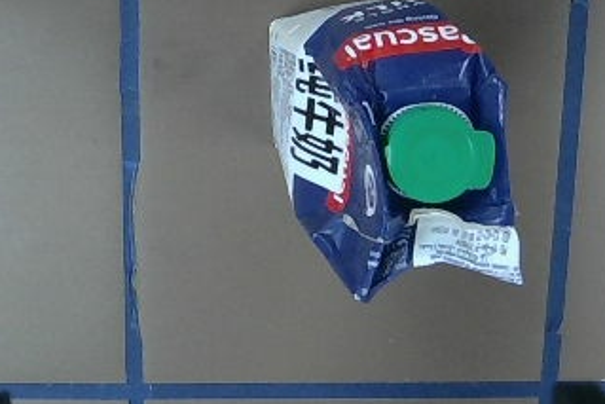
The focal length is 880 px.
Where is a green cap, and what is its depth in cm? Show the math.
Location: (440, 160)
Endpoints: (385, 152), (494, 152)
Size in pixels = 494 - 385 = 109 px
Real size: about 3.5 cm
Distance = focal length * real size / size in pixels = 880 * 3.5 / 109 = 28.3 cm
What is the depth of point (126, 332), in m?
0.50
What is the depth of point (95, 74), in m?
0.47
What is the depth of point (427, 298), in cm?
49.6
